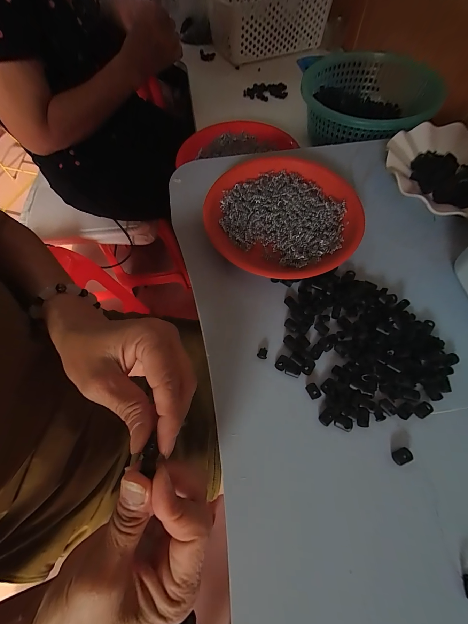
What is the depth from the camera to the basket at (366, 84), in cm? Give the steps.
Edge pixels: (304, 101), (445, 86)
Actual size across the view ≈ 26.3 cm
Size in the image = sqrt((445 - 304)^2 + (101 - 86)^2) = 142 px
Focal length ≈ 260 px
Distance from the camera = focal length * actual size / size in the image = 260 * 26.3 / 142 = 48.2 cm
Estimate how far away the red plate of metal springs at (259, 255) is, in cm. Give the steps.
Edge pixels: (202, 217), (364, 217)
Actual size across the view ≈ 20.6 cm
Size in the image = 364 - 202 = 162 px
Distance from the camera = focal length * actual size / size in the image = 260 * 20.6 / 162 = 33.1 cm
